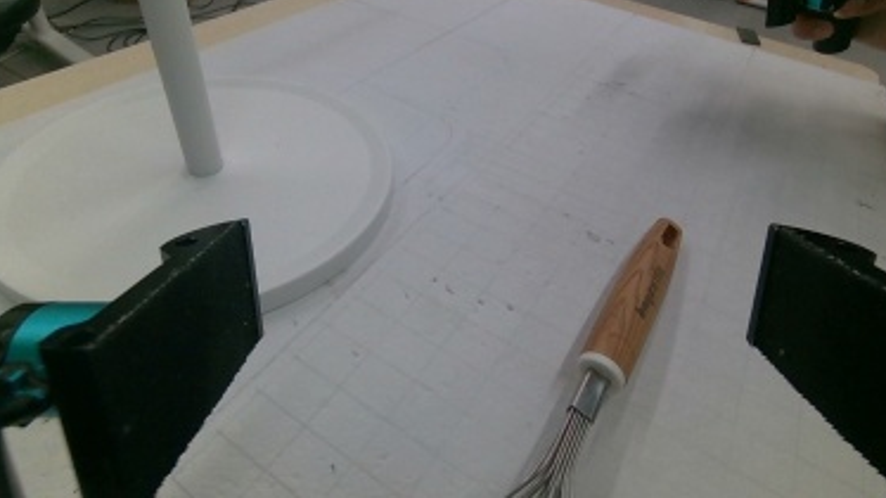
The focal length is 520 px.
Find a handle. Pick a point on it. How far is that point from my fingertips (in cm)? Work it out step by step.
Where the fingertips would meet: at (496, 247), depth ≈ 11.4 cm
Handle: at (631, 302), depth ≈ 22.5 cm
Ahead = object depth − fingertip depth = 22.5 − 11.4 = 11.1 cm
Right of the fingertips ≈ 6.9 cm
Down from the fingertips ≈ 3.1 cm
Total distance = √(ahead² + right² + down²) = √(11.1² + 6.9² + 3.1²) = 13.4 cm
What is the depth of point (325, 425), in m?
0.20
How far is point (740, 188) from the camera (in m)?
0.34
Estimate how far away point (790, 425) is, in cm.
21.3
